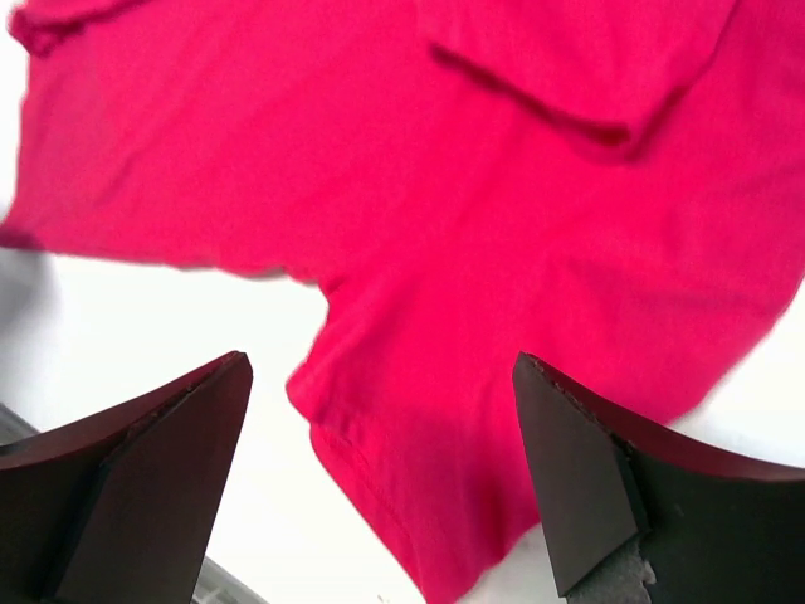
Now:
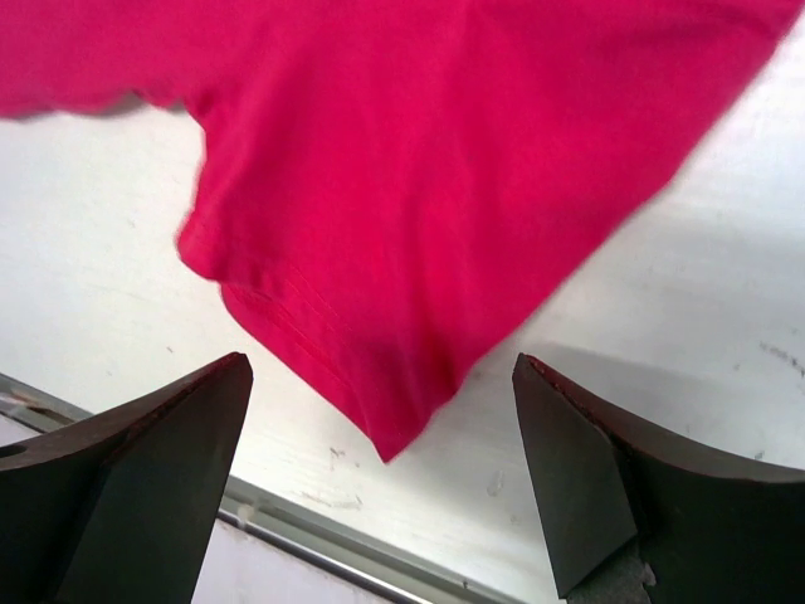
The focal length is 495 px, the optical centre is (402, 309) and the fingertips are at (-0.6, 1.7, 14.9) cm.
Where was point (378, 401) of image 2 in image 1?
[433, 555]
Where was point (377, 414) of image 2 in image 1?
[431, 568]
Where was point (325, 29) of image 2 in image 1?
[436, 253]
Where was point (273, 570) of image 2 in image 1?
out of view
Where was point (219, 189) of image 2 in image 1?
[332, 351]
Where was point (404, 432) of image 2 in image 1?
[453, 589]
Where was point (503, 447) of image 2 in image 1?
out of view
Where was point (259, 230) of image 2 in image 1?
[357, 387]
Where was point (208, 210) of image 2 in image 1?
[320, 366]
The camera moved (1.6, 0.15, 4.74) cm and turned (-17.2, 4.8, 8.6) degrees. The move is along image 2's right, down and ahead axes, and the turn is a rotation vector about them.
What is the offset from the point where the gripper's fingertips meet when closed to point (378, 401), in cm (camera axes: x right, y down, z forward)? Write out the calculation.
Match in image 1: (433, 555)
Lens distortion: small
Without the rotation = (433, 555) rotated by (17.2, -4.8, -8.6) degrees = (413, 386)
Disparity in x = 413 - 378 = 35 px
Pixels from centre = 413 - 402 = 11 px
Depth = (focal length × move right - pixels from centre × move ahead) / disparity = (495 × 1.6 - 11 × 4.74) / 35 = (792 - 52.14) / 35 = 739.86 / 35 = 21.1 cm
Right of the camera = (x - centre x) × depth / focal length = (378 - 402) × 21.1 / 495 = -1.0 cm
Down from the camera = (y - centre y) × depth / focal length = (401 - 309) × 21.1 / 495 = 3.9 cm
Offset = (right, down, depth) - fingertips = (-1.0, 3.9, 21.1) - (-0.6, 1.7, 14.9) = (-0.4, 2.2, 6.2) cm
Between the fingers? no
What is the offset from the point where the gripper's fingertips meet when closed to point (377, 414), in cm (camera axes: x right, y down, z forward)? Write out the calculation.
Match in image 1: (431, 568)
Lens distortion: small
Without the rotation = (431, 568) rotated by (17.2, -4.8, -8.6) degrees = (413, 397)
Disparity in x = 413 - 377 = 36 px
Pixels from centre = 413 - 402 = 11 px
Depth = (focal length × move right - pixels from centre × move ahead) / disparity = (495 × 1.6 - 11 × 4.74) / 36 = (792 - 52.14) / 36 = 739.86 / 36 = 20.6 cm
Right of the camera = (x - centre x) × depth / focal length = (377 - 402) × 20.6 / 495 = -1.0 cm
Down from the camera = (y - centre y) × depth / focal length = (414 - 309) × 20.6 / 495 = 4.4 cm
Offset = (right, down, depth) - fingertips = (-1.0, 4.4, 20.6) - (-0.6, 1.7, 14.9) = (-0.4, 2.7, 5.7) cm
Between the fingers? no
